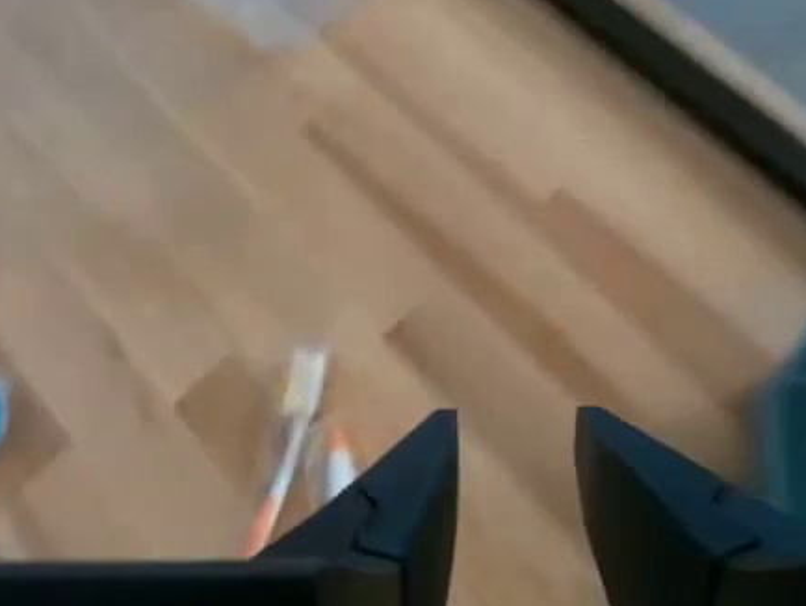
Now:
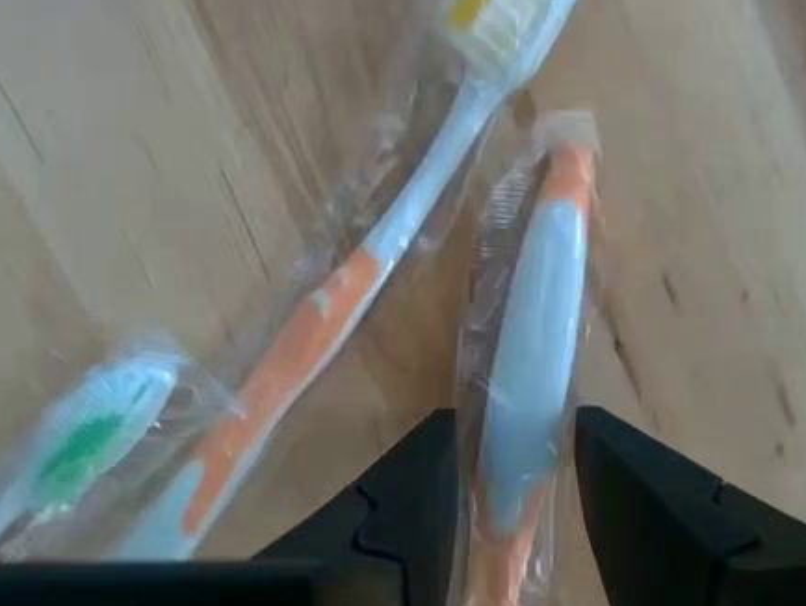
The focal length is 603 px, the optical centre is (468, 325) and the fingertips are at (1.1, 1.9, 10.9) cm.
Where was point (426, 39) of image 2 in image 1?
[274, 412]
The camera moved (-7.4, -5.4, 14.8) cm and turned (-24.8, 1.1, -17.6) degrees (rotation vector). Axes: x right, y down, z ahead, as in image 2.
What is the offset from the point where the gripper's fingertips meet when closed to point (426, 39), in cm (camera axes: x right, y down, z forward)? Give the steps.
In image 1: (274, 412)
Lens distortion: small
With the camera's turn undone = (274, 412) rotated by (24.8, -1.1, 17.6) degrees = (274, 79)
Parallax in x = 274 - 426 = -152 px
Pixels from centre = 274 - 468 = -194 px
Depth = (focal length · move right - pixels from centre · move ahead) / parallax = (603 · (-7.4) - (-194) · 14.8) / (-152) = (-4462.2 - (-2871.2)) / (-152) = -1591 / (-152) = 10.5 cm
Right of the camera = (x - centre x) · depth / focal length = (426 - 468) · 10.5 / 603 = -0.7 cm
Down from the camera = (y - centre y) · depth / focal length = (39 - 325) · 10.5 / 603 = -5.0 cm
Offset = (right, down, depth) - fingertips = (-0.7, -5.0, 10.5) - (1.1, 1.9, 10.9) = (-1.8, -6.9, -0.4) cm
If I closed now, would that point be between the fingertips? no
